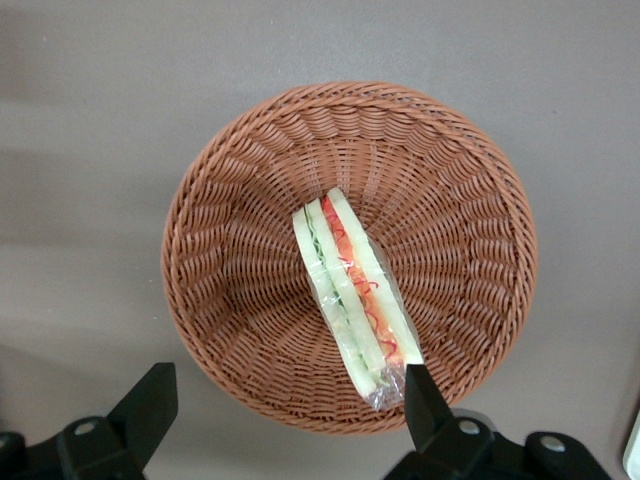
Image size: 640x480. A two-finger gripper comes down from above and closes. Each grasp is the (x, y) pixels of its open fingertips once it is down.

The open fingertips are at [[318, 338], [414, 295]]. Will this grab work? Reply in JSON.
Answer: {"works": true}

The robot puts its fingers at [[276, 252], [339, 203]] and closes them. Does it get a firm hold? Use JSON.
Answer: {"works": false, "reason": "slips"}

